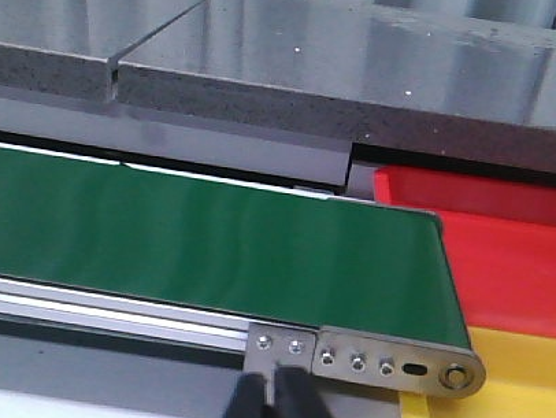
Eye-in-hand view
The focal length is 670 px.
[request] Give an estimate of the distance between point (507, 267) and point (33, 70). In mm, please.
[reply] Approx. 444 mm.
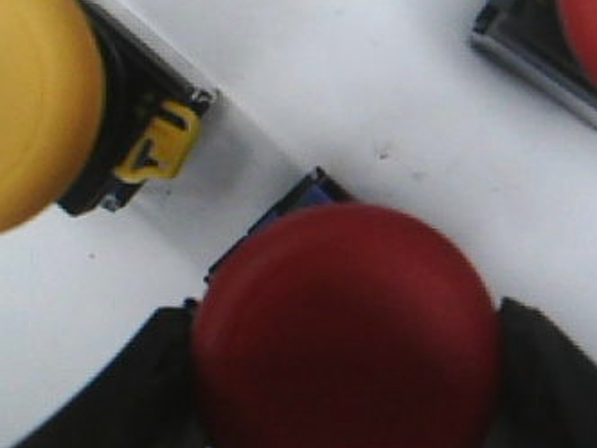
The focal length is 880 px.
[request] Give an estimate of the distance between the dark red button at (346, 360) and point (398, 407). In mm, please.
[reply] Approx. 9 mm.
